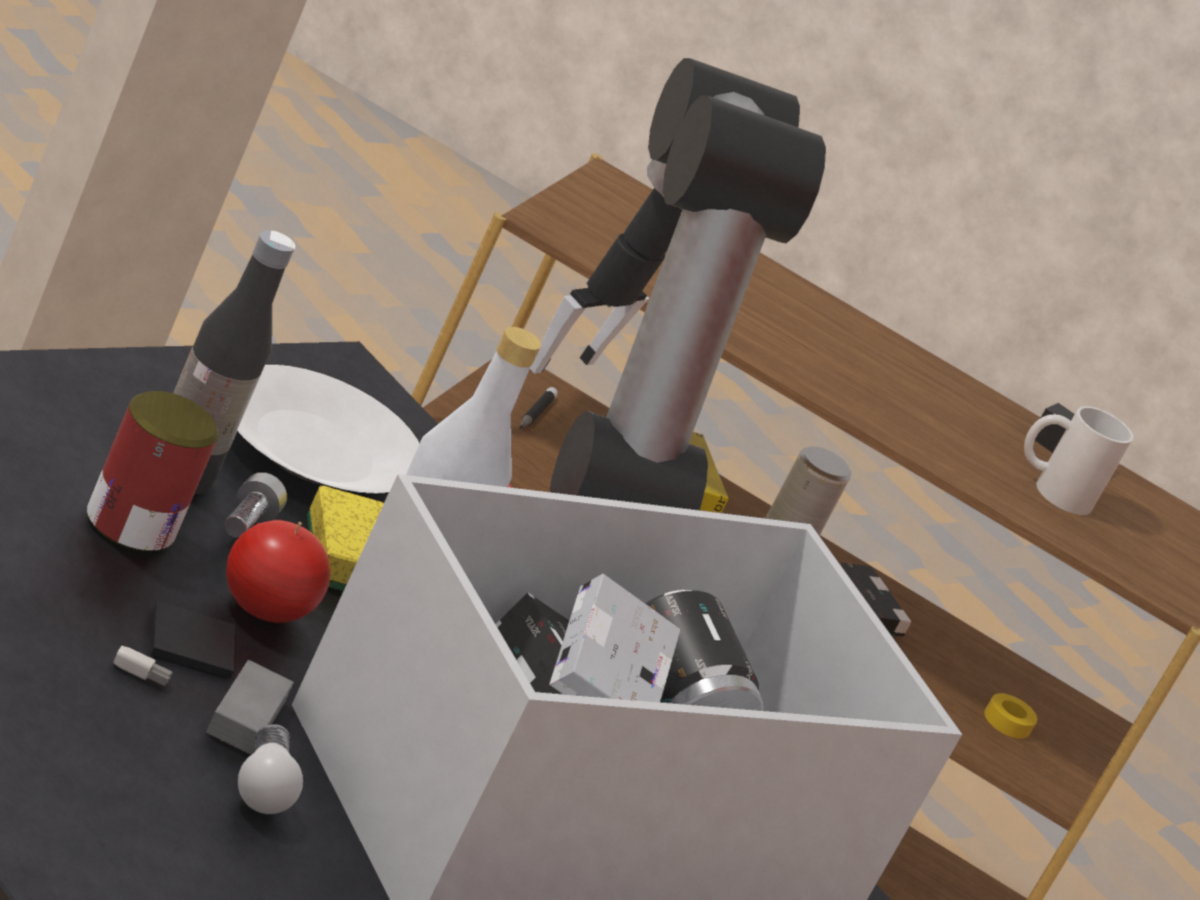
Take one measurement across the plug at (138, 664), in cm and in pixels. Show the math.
True size ≈ 4.2 cm
Edges: (117, 654), (168, 679)
Size in pixels = sqrt((168 - 117)^2 + (679 - 654)^2) = 57 px
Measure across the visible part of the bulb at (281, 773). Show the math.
True size ≈ 4.2 cm
Edges: (248, 759), (302, 783)
Size in pixels = sqrt((302 - 248)^2 + (783 - 759)^2) = 59 px
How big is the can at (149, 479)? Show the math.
True size ≈ 12.7 cm
Edges: (122, 546), (183, 397)
Size in pixels = sqrt((183 - 122)^2 + (546 - 397)^2) = 161 px
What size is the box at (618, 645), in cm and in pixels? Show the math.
True size ≈ 8.2 cm
Edges: (567, 629), (670, 661)
Size in pixels = sqrt((670 - 567)^2 + (661 - 629)^2) = 108 px
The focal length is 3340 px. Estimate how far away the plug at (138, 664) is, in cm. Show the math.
Distance = focal length * true size / size in pixels = 3340 * 4.2 / 57 = 246.1 cm
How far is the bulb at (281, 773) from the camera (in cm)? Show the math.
Distance = focal length * true size / size in pixels = 3340 * 4.2 / 59 = 237.8 cm
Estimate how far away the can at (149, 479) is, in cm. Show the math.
Distance = focal length * true size / size in pixels = 3340 * 12.7 / 161 = 263.5 cm
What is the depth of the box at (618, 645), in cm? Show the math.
Distance = focal length * true size / size in pixels = 3340 * 8.2 / 108 = 253.6 cm
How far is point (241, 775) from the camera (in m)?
2.406
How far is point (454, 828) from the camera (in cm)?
233.4
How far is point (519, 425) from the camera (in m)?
3.910
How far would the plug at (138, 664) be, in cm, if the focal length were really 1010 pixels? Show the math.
Distance = focal length * true size / size in pixels = 1010 * 4.2 / 57 = 74.4 cm
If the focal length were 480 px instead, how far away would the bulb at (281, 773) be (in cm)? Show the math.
Distance = focal length * true size / size in pixels = 480 * 4.2 / 59 = 34.2 cm
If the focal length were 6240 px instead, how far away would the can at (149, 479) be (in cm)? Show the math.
Distance = focal length * true size / size in pixels = 6240 * 12.7 / 161 = 492.2 cm
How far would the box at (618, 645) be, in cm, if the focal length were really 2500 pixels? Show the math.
Distance = focal length * true size / size in pixels = 2500 * 8.2 / 108 = 189.8 cm
